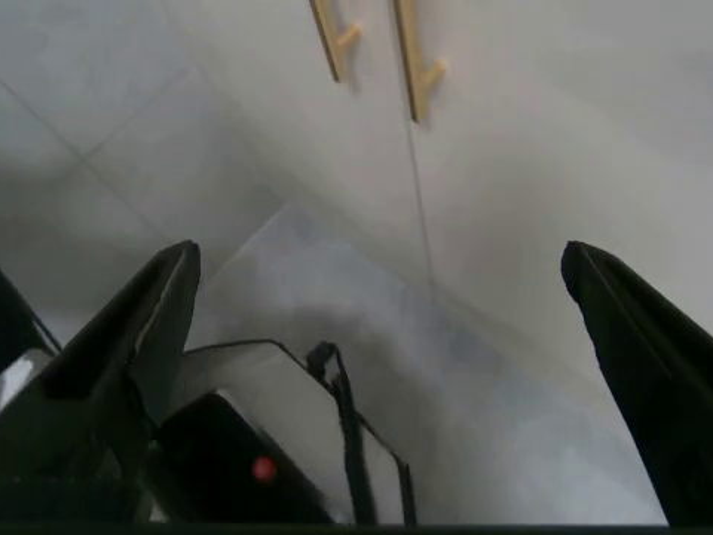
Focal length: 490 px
1. Find which of the spot at <522, 110> and the spot at <54, 54> lies farther from the camera.
The spot at <54, 54>.
2. ok so the spot at <655, 211> and the spot at <248, 278>, which one is further away from the camera in this shot
The spot at <248, 278>.
3. does the camera sit more than 150 centimeters from the spot at <583, 379>
(yes/no)
No.
4. What's the distance from my viewpoint to the spot at <303, 333>, in centimetres?
91.6 centimeters.
5. What's the range from the camera to the spot at <364, 314>, in centimetres?
90.4 centimeters.
